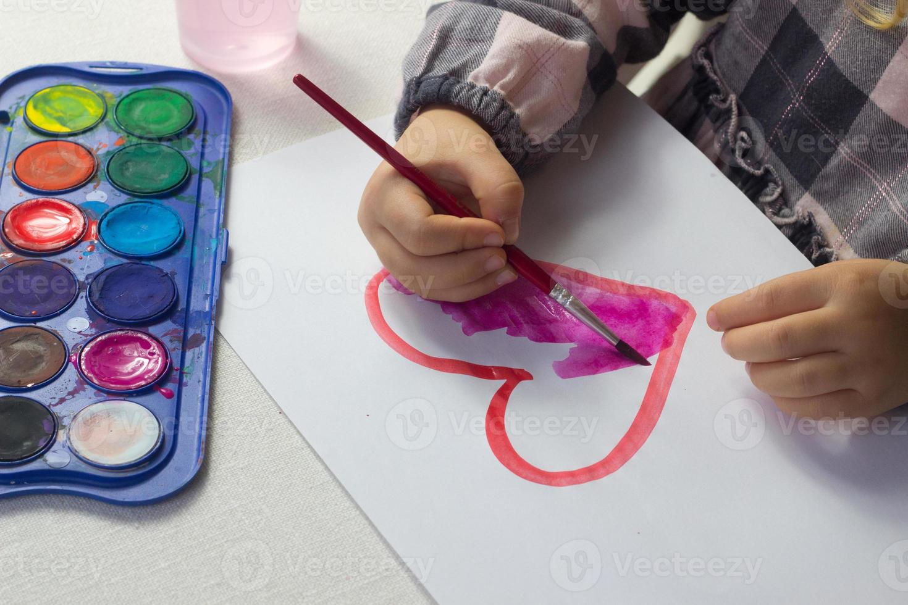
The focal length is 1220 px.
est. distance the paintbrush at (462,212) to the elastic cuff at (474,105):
49 millimeters.
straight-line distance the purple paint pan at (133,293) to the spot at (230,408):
55 millimeters.
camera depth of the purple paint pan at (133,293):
427 millimeters.
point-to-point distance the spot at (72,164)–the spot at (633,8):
237 millimeters.
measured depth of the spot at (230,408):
413 millimeters.
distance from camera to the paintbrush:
437 millimeters.
